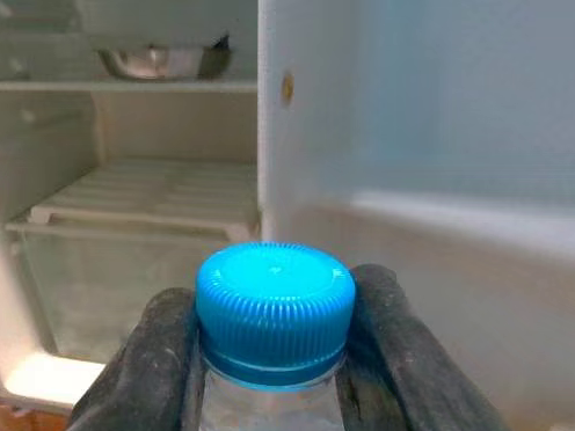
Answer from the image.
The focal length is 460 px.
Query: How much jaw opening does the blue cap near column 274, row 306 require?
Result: 2.7 centimeters.
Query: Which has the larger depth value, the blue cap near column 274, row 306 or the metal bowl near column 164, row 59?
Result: The metal bowl.
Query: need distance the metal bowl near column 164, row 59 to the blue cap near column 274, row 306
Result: 45.8 centimeters.
